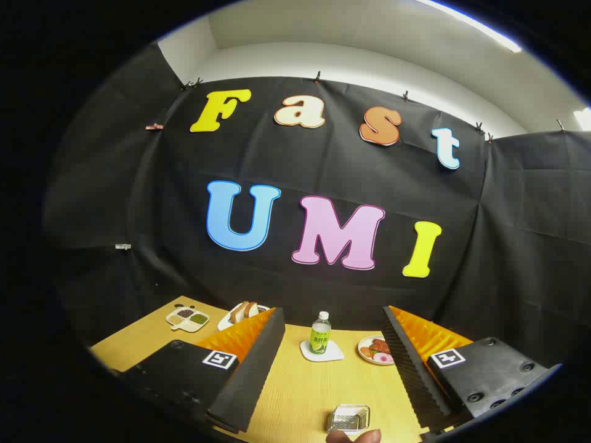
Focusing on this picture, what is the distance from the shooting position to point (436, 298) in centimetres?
72.7

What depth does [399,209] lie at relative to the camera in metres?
0.74

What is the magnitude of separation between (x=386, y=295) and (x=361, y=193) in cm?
51.4

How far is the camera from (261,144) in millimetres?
780

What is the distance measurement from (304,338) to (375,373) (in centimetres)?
32.4

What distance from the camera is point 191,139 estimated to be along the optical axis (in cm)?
81.2

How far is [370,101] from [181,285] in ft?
4.43

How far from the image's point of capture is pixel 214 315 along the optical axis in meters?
0.76

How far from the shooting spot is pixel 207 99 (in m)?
0.80

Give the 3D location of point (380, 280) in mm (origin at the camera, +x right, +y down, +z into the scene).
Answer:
(347, 286, 750)

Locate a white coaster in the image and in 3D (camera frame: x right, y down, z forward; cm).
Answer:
[334,354], at (10.7, 52.5, 54.2)

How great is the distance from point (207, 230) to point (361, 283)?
694 millimetres

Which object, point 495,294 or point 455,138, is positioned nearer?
point 495,294

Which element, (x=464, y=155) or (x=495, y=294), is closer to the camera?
(x=495, y=294)

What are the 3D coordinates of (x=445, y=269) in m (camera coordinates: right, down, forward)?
(0.683, 0.254, 0.721)

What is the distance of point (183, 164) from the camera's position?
32.11 inches

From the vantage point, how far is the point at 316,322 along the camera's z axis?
21.85 inches
